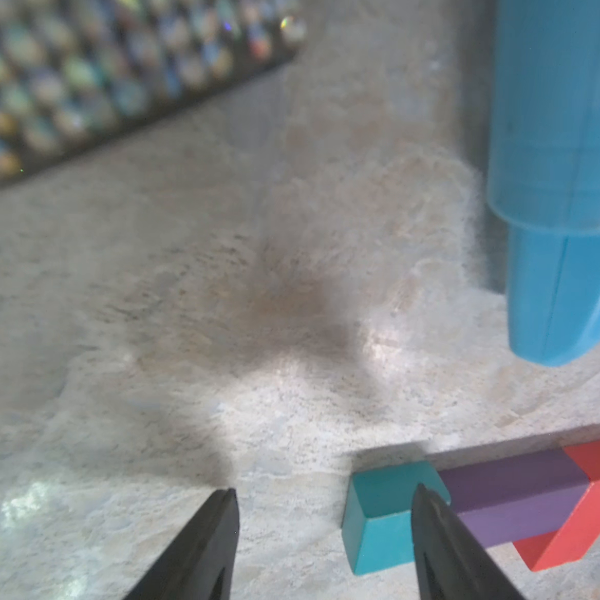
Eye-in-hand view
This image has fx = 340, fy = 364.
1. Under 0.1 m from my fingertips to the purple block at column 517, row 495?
Yes
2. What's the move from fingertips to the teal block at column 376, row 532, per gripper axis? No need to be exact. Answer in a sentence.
The move is 0.01 m to the right, 0.02 m down and 0.00 m forward.
